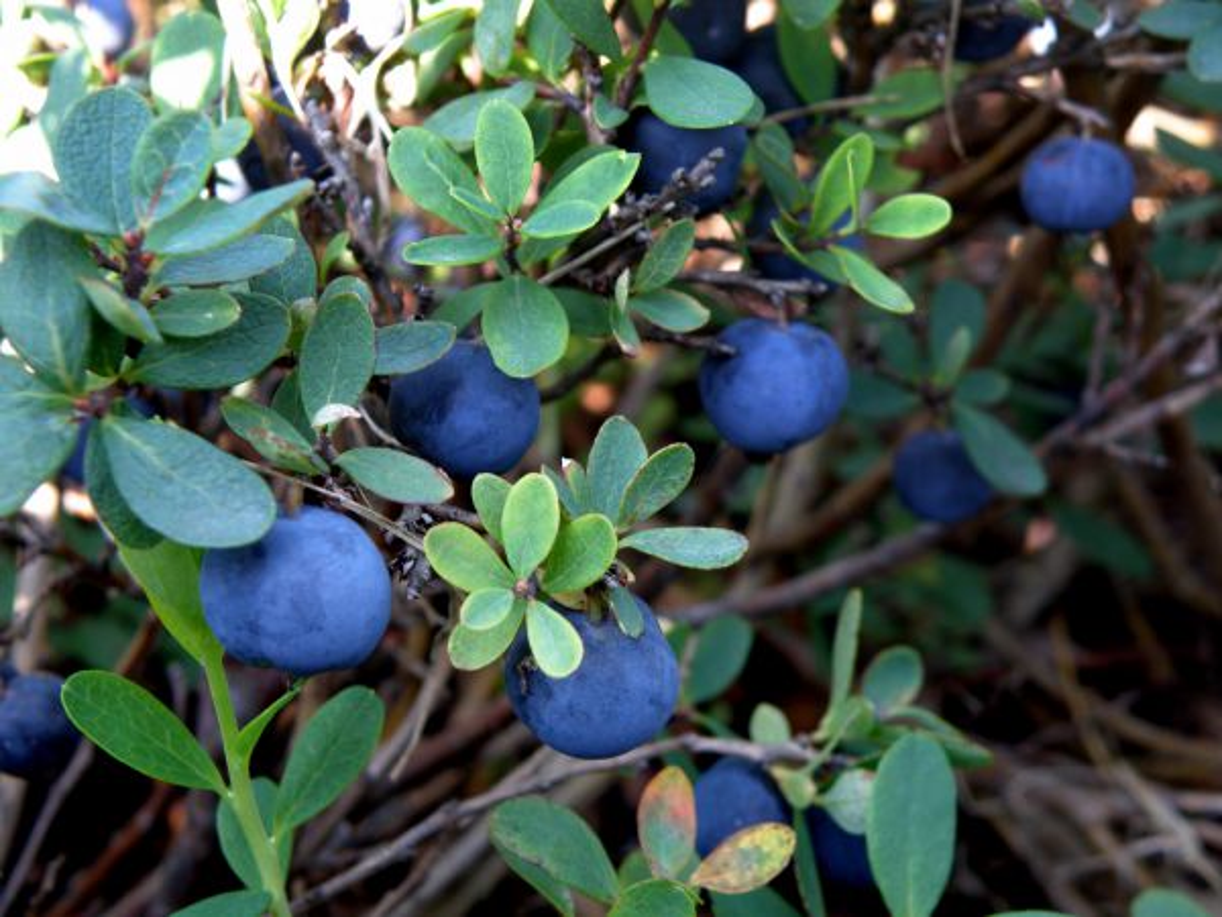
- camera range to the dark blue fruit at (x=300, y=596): 0.128 metres.
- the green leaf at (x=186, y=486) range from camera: 0.125 metres.
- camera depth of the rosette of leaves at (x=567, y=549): 0.133 metres.
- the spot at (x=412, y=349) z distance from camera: 0.141 metres.
